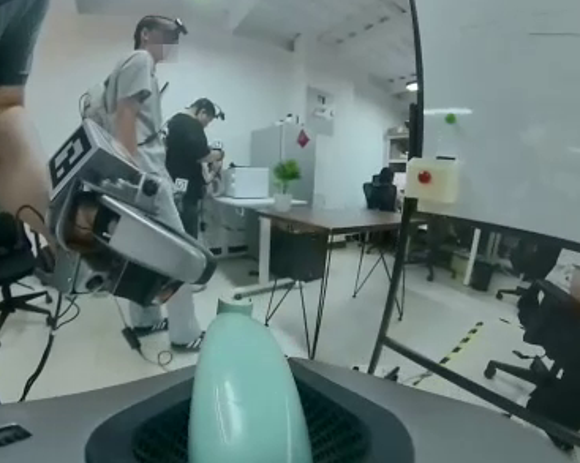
How much farther from the viewer is the surface at (332, 68) than the surface at (41, 122)? Reply in plain English.
In this image, the surface at (332, 68) is behind the surface at (41, 122) by roughly 1.83 m.
What's the camera's distance to the surface at (326, 357)? Reply in plain English.
The surface at (326, 357) has a depth from the camera of 1.41 m.
How far does the surface at (41, 122) sit from the surface at (326, 357)? Reply in plain English.
Going straight from the surface at (326, 357) to the surface at (41, 122) covers 3.57 m.
Q: distance between the surface at (332, 68) and the surface at (384, 187)? Reply in plain English.
The actual distance between the surface at (332, 68) and the surface at (384, 187) is close to 2.08 m.
Tell me the distance from the camera to the surface at (448, 285). Reply in plain English.
In this image, the depth of the surface at (448, 285) is roughly 2.68 m.
Depth-wise, the surface at (326, 135) or the surface at (348, 191): which comes first? Reply in plain English.
Weighing the surface at (326, 135) against the surface at (348, 191) for camera distance, the nearer is the surface at (326, 135).
From where this photo was taken, how far away is the surface at (384, 187)? Reply in plain English.
Measured from the camera, the surface at (384, 187) is 3.60 m away.
